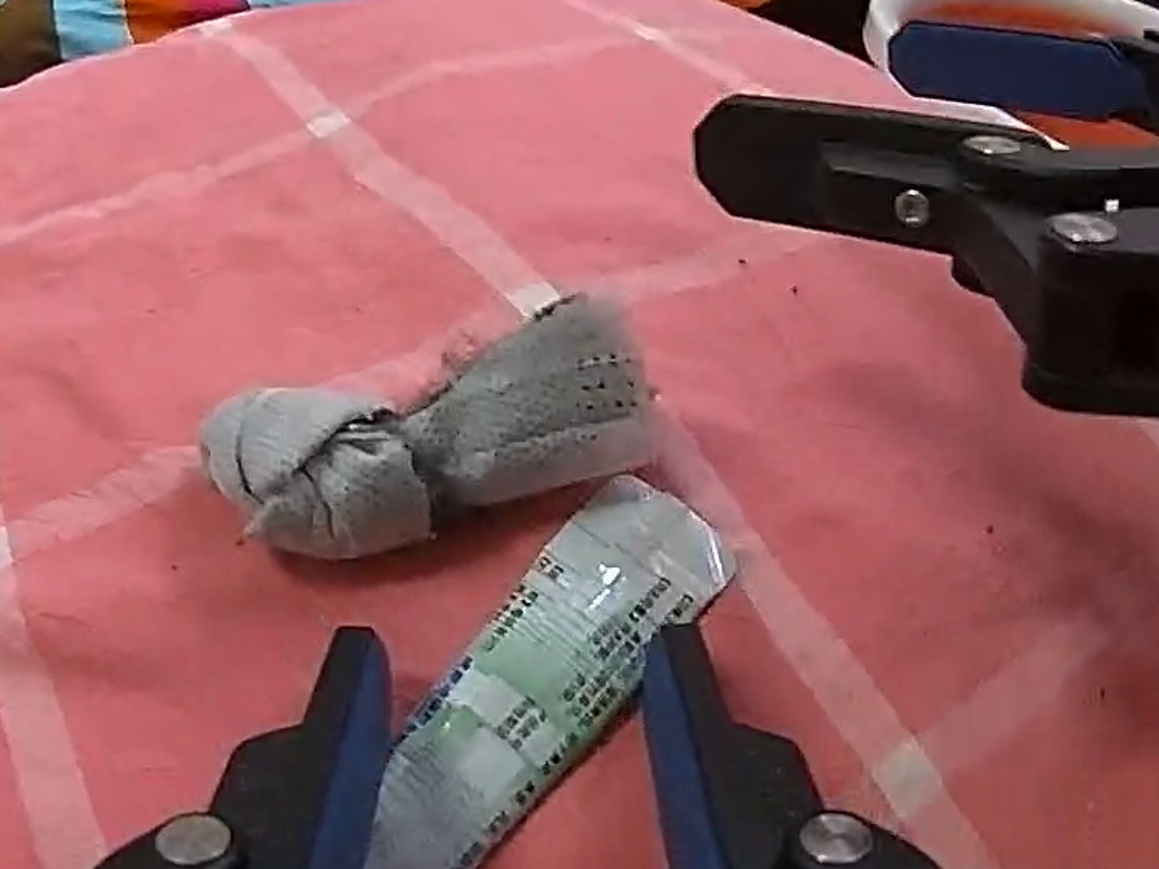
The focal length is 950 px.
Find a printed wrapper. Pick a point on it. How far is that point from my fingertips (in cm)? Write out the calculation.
Where the fingertips would meet: at (506, 676), depth: about 13.1 cm
Printed wrapper: at (527, 679), depth: about 11.5 cm
Forward = object depth - fingertip depth = 11.5 - 13.1 = -1.6 cm
Right of the fingertips: about 0.3 cm
Down from the fingertips: about -0.4 cm
Straight-line distance = sqrt(forward^2 + right^2 + down^2) = sqrt((-1.6)^2 + 0.3^2 + (-0.4)^2) = 1.7 cm
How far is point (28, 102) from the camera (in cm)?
25.9
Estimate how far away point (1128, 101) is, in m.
0.151
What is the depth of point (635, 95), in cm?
23.7
